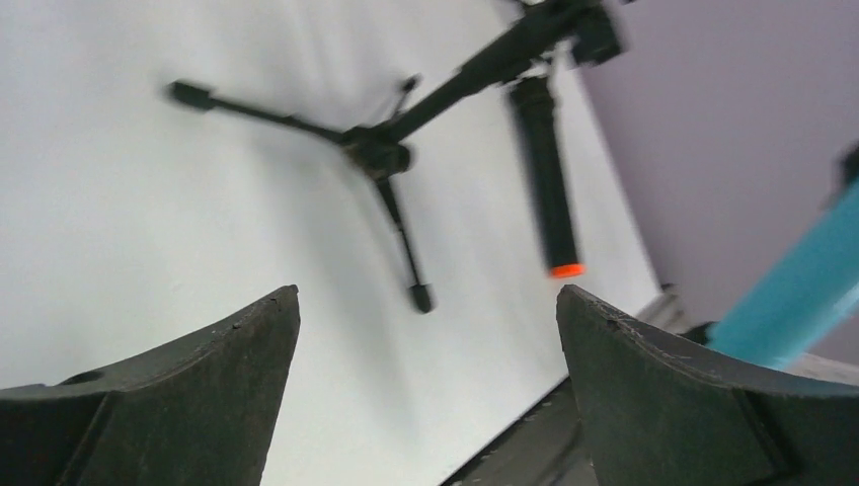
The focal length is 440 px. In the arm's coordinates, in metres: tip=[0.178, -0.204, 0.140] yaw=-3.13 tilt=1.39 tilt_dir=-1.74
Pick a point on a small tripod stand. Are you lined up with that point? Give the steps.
Small tripod stand: pixel (556, 19)
Going straight down, the gripper lands at: (260, 355)
Error right in the picture ~ 0.040 m
Error up in the picture ~ 0.133 m
Picture right, in the arm's axes = (cos(yaw), sin(yaw)) = (cos(-3.13), sin(-3.13)) = (-1.000, -0.012)
Picture up, in the arm's axes = (-sin(yaw), cos(yaw)) = (0.012, -1.000)
Move = error right * picture right + error up * picture up = 0.040 * (-1.000, -0.012) + 0.133 * (0.012, -1.000) = (-0.038, -0.133) m
Goal = tip + move = (0.178, -0.204) + (-0.038, -0.133) = (0.140, -0.337) m
Length of the move = sqrt((-0.038)**2 + (-0.133)**2) = 0.138 m
Lined up (within 0.02 m)? 0.138 >= 0.02, so no
